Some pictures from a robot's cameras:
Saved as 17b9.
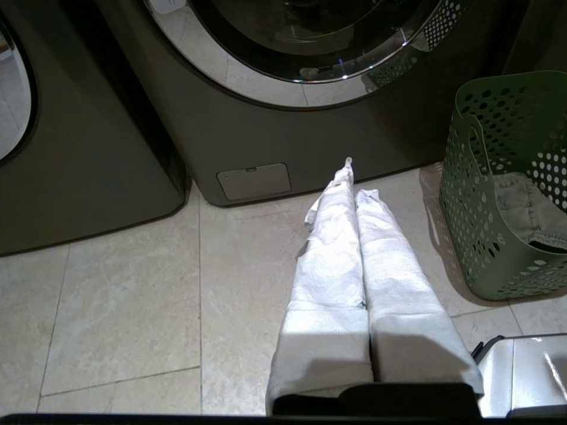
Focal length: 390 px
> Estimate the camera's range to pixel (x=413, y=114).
That's 78.1 cm.
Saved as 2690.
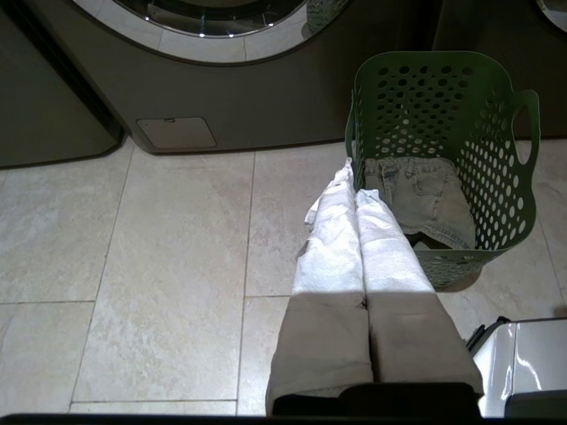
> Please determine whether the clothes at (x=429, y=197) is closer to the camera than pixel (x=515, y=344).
no
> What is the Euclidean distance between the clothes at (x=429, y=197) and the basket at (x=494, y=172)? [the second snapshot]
About 14.3 cm.
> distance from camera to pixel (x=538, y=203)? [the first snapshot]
Looks like 74.0 cm.
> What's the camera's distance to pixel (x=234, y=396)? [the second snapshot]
The depth is 71.1 cm.
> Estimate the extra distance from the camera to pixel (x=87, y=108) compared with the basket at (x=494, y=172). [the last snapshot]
Estimated 25.7 cm.
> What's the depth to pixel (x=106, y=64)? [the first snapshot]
Depth: 64.3 cm.
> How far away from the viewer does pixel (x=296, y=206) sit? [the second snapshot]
87.1 cm or so.
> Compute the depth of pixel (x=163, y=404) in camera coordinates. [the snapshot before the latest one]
Its depth is about 73.8 cm.
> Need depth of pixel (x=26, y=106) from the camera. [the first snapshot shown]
64.5 cm or so.
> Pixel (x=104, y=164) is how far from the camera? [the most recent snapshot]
99.4 cm from the camera.
